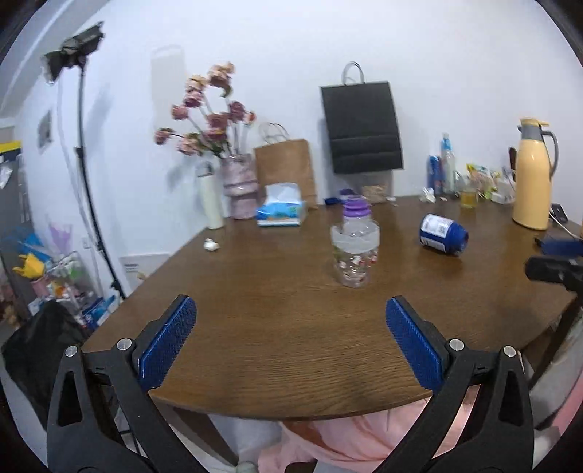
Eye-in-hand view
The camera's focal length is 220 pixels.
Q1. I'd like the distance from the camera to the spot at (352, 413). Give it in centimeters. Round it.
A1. 14 cm

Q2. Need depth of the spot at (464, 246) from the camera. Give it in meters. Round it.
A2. 0.32 m

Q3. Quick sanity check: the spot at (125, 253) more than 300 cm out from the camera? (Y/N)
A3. N

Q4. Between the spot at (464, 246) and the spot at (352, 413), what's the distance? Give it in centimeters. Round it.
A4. 35 cm

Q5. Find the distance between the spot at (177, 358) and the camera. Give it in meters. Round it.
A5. 0.22 m

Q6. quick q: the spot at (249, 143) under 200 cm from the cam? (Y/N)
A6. Y

